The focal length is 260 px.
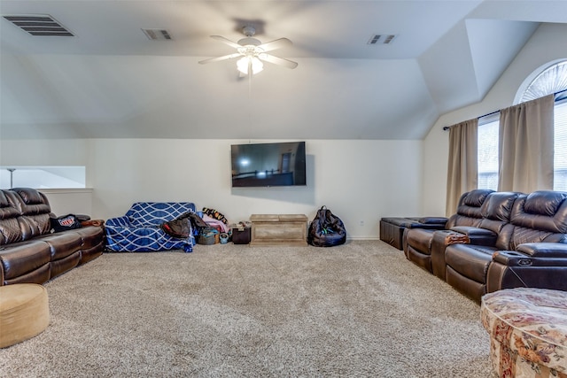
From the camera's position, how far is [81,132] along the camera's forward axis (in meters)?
5.21

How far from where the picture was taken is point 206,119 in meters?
4.95

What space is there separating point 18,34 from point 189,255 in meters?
3.60

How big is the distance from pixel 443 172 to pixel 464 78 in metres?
1.76

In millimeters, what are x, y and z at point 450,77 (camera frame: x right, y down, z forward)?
(2509, -1677, 3955)

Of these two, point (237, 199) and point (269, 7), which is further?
point (237, 199)

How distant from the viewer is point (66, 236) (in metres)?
3.36

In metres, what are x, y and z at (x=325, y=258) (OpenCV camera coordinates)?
(0.64, 1.06, 3.98)

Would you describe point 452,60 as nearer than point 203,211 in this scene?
Yes

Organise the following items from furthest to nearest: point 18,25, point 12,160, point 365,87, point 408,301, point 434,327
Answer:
point 12,160 → point 365,87 → point 18,25 → point 408,301 → point 434,327

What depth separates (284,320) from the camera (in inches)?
86.6

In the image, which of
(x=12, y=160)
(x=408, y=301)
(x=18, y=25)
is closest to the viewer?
(x=408, y=301)

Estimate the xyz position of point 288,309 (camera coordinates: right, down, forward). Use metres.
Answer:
(0.04, 1.09, 2.38)

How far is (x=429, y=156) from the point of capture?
5.38 m

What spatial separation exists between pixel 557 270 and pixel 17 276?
16.2 feet

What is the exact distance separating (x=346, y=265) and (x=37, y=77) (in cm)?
555

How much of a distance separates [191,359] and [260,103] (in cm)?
396

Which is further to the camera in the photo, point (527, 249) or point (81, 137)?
point (81, 137)

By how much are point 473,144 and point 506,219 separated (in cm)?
155

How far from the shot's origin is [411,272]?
3365 millimetres

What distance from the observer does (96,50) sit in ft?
12.0

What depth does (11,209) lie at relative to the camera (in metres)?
3.38

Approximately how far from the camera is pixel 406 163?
551cm
